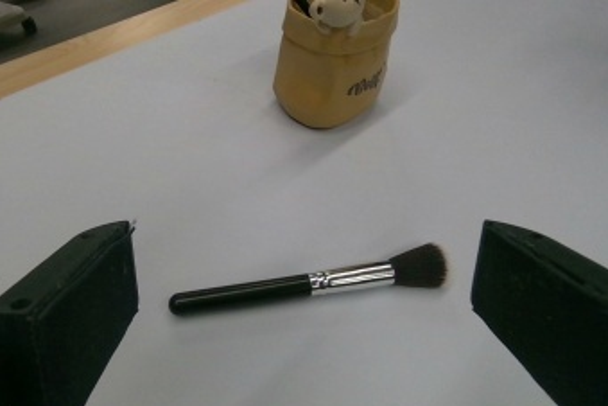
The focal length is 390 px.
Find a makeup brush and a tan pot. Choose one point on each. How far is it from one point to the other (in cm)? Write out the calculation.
Makeup brush: pixel (415, 270), depth ≈ 20.7 cm
Tan pot: pixel (330, 65), depth ≈ 25.2 cm
Gap in the image plane ≈ 13.2 cm
Depth gap = 25.2 - 20.7 = 4.5 cm
Distance = sqrt(gap in the image plane^2 + depth gap^2) = sqrt(13.2^2 + 4.5^2) = 13.9 cm
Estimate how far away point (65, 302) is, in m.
0.066
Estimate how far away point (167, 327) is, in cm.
20.1
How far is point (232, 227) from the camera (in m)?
0.240
